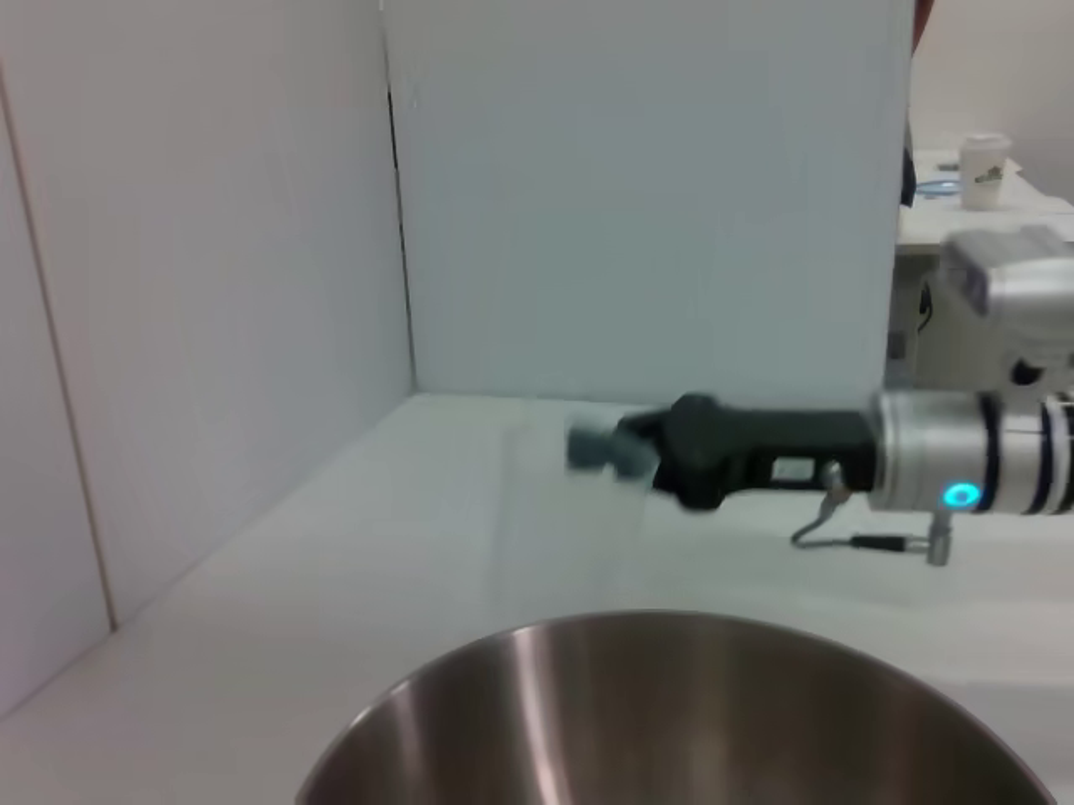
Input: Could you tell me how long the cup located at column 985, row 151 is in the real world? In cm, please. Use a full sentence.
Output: Measured along its longest side, the cup located at column 985, row 151 is about 12.6cm.
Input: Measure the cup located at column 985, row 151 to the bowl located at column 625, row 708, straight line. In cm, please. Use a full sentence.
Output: From the cup located at column 985, row 151 to the bowl located at column 625, row 708 it is 162.7cm.
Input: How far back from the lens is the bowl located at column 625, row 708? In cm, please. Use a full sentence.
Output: The camera's distance to the bowl located at column 625, row 708 comes out to 37.5cm.
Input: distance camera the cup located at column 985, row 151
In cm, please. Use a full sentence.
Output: Along the camera's viewing axis, the cup located at column 985, row 151 is 172.5cm out.
